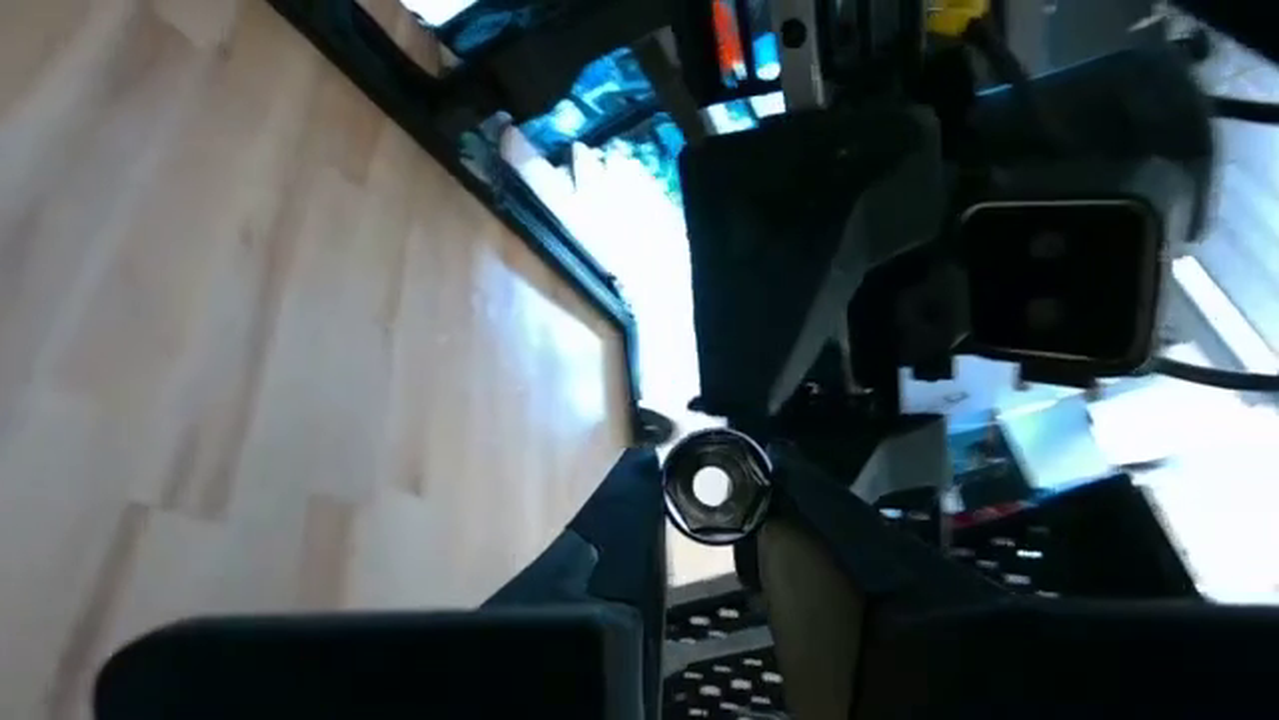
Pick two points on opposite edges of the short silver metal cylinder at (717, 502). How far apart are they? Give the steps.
Actual span ≈ 1.7 cm
Endpoints: (717, 429), (717, 545)
Apparent span = 545 - 429 = 116 px
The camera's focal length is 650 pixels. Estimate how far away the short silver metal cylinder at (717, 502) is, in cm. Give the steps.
Distance from the camera = focal length · actual span / apparent span = 650 · 1.7 / 116 = 9.5 cm
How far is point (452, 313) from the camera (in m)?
0.56
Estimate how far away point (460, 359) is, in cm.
54.3
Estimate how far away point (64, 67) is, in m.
0.33
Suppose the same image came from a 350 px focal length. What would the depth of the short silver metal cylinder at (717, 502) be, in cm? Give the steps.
Distance from the camera = focal length · actual span / apparent span = 350 · 1.7 / 116 = 5.1 cm
